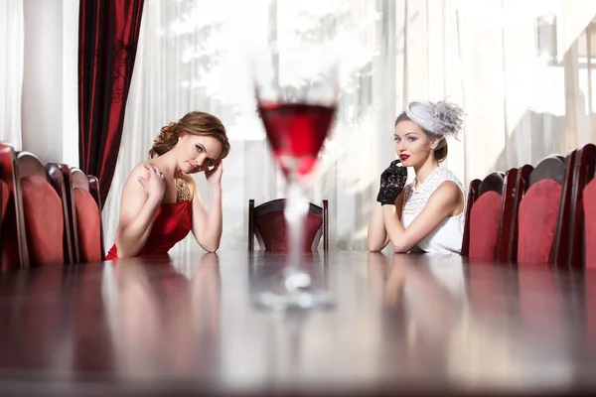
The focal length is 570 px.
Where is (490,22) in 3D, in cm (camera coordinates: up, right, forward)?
(131, 142, 424)

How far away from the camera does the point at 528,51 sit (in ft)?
13.8

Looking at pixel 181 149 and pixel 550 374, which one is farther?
pixel 181 149

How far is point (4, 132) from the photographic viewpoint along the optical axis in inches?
120

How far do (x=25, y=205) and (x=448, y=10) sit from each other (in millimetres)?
3519

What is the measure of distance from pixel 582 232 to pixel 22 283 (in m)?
1.50

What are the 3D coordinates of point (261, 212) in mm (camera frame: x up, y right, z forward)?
(-97, -245, 3867)

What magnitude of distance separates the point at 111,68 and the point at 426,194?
8.33 ft

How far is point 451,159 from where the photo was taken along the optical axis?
13.9 ft

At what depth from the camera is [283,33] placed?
14.0 ft

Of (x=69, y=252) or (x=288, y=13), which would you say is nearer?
(x=69, y=252)

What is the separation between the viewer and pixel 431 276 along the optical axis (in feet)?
2.80

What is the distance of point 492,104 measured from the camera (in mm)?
4227

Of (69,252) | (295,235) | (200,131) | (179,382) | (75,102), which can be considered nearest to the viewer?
(179,382)

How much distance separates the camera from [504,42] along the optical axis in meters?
4.22

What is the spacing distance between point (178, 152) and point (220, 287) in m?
2.17

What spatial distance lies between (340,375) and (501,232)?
6.64 feet

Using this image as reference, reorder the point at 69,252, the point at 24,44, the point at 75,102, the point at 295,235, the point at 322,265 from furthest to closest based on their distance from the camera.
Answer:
the point at 75,102 > the point at 24,44 > the point at 69,252 > the point at 322,265 > the point at 295,235

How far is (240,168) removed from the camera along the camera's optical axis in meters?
4.20

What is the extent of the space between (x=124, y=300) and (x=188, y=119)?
7.28 feet

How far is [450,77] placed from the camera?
423 cm

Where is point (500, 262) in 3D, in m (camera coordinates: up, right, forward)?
(-0.14, 0.45, 1.29)

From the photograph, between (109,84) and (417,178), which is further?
(109,84)
